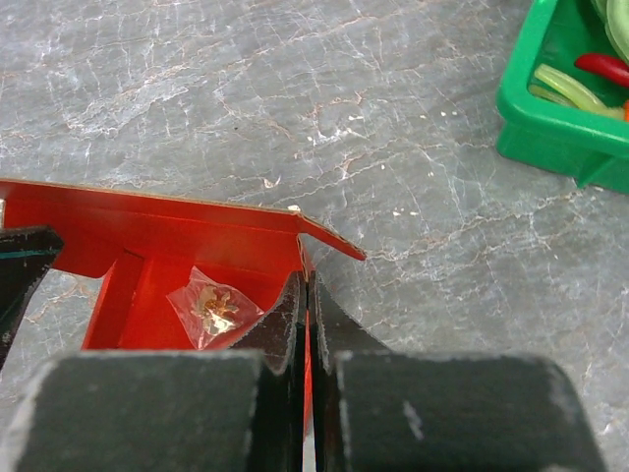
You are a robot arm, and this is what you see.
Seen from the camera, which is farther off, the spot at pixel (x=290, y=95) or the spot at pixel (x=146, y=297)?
the spot at pixel (x=290, y=95)
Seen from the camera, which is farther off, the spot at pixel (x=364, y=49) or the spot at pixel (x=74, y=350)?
the spot at pixel (x=364, y=49)
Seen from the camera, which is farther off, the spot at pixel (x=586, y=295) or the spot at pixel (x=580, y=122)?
the spot at pixel (x=586, y=295)
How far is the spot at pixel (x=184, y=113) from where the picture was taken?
28.0 cm
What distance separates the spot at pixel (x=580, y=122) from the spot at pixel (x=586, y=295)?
9.6 cm
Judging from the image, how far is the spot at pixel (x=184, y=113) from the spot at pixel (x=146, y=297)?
13.6 cm
